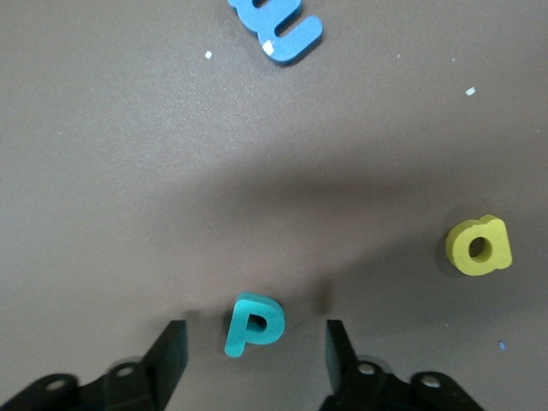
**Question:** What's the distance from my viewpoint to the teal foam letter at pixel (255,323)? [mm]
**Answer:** Roughly 158 millimetres

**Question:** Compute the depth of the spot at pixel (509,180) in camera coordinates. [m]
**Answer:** Roughly 0.146 metres

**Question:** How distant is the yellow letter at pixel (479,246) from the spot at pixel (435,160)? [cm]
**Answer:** Roughly 4.5 centimetres

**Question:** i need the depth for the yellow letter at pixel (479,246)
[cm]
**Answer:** Roughly 15.1 centimetres

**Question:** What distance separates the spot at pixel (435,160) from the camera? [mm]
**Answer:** Roughly 145 millimetres

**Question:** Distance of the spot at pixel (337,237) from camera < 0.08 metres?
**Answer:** No

